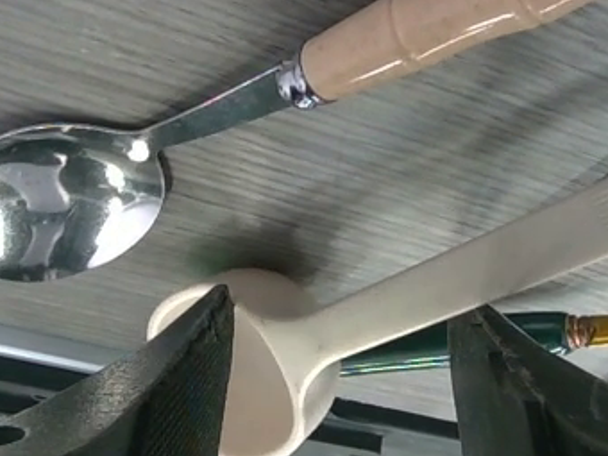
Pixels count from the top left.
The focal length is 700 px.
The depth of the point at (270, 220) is 151 mm.
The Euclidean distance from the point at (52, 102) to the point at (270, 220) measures 49 mm.
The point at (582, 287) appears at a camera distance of 156 mm.
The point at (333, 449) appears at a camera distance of 355 mm.
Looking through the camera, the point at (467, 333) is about 119 mm away.
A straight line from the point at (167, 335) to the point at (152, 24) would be 49 mm long.
